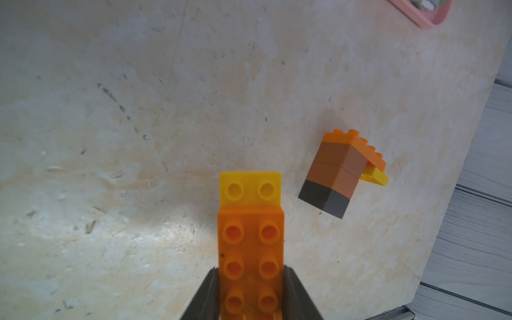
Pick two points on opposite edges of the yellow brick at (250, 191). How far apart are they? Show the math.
Real size ≈ 1.5 cm
Edge pixels: (250, 171), (250, 205)
Apparent size = 205 - 171 = 34 px
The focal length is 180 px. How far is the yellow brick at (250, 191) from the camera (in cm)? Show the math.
Distance = focal length · real size / apparent size = 180 · 1.5 / 34 = 7.9 cm
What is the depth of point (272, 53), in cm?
13.8
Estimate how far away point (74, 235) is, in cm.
10.7
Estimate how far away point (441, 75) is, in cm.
25.2
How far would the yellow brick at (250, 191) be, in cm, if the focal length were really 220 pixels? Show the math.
Distance = focal length · real size / apparent size = 220 · 1.5 / 34 = 9.7 cm
